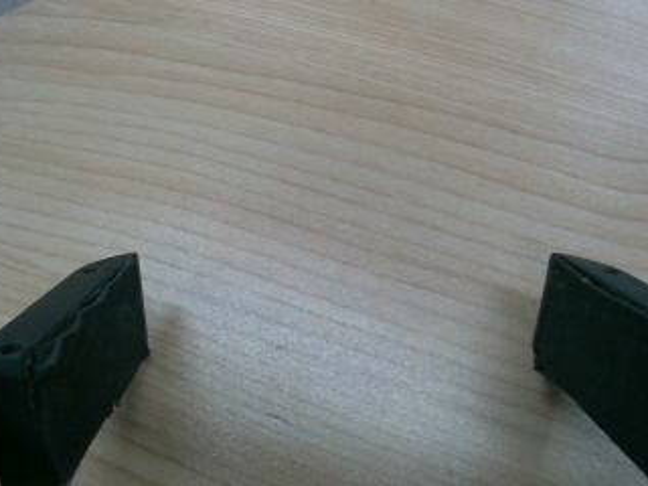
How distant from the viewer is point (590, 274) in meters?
0.07

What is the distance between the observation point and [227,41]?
139 mm

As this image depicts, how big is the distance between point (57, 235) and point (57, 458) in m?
0.07

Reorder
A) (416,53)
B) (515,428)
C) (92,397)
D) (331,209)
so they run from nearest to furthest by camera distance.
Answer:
(92,397) → (515,428) → (331,209) → (416,53)

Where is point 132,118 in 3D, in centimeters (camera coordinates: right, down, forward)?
(-5.6, -3.6, 12.5)

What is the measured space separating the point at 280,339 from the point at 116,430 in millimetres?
39

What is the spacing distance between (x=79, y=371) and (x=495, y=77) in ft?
0.43

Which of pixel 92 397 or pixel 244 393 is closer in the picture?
pixel 92 397

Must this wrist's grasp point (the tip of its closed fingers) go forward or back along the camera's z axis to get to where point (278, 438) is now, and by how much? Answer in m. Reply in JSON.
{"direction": "back", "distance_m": 0.024}

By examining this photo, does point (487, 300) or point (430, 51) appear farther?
point (430, 51)

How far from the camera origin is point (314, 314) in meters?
0.10

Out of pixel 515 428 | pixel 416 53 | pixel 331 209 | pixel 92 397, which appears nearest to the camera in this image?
pixel 92 397

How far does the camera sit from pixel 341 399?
0.09 metres

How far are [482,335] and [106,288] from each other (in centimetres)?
7.8

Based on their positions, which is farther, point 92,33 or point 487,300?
point 92,33

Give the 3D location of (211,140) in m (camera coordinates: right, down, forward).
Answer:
(-0.032, -0.029, 0.122)

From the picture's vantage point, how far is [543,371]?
9.5cm

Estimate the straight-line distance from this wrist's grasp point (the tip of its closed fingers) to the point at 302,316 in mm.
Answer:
17

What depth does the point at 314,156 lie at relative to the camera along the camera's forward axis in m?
0.12

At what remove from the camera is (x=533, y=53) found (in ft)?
0.45

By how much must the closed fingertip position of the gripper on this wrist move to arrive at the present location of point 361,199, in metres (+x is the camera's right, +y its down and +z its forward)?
(0.007, -0.020, 0.001)

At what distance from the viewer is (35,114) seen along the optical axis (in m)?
0.12

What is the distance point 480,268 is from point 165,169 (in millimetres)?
85

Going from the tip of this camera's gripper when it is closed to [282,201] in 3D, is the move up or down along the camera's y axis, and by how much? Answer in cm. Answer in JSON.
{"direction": "up", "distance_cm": 1.9}

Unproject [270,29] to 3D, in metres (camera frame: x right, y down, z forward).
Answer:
(-0.017, -0.069, 0.141)

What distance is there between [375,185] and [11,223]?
0.313 ft

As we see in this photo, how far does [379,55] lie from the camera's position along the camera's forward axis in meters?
0.14
